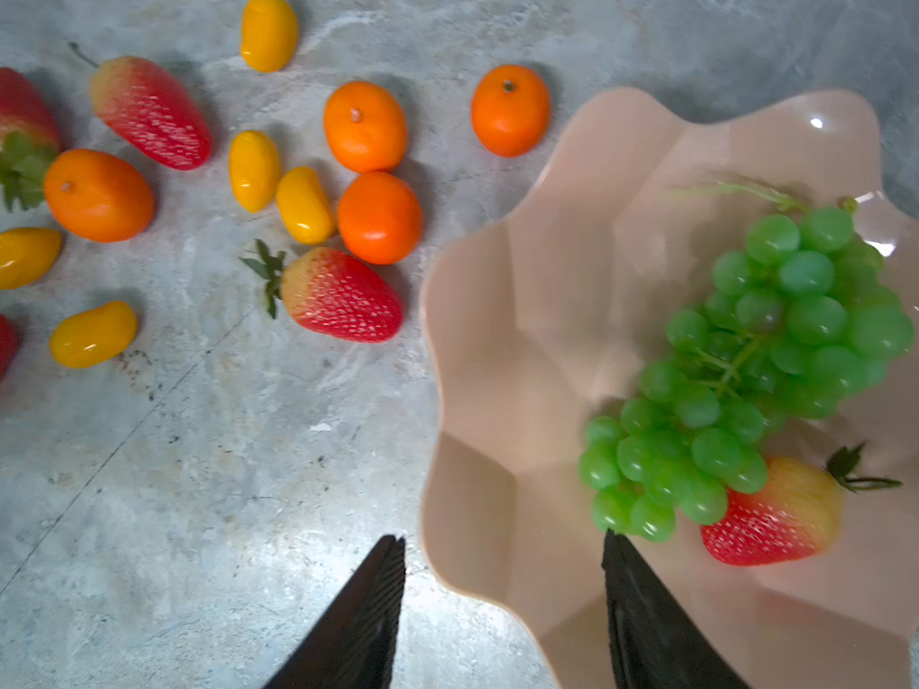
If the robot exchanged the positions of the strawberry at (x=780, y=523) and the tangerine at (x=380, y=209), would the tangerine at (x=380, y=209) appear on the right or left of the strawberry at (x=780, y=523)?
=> Right
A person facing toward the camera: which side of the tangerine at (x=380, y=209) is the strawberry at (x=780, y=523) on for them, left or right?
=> Left
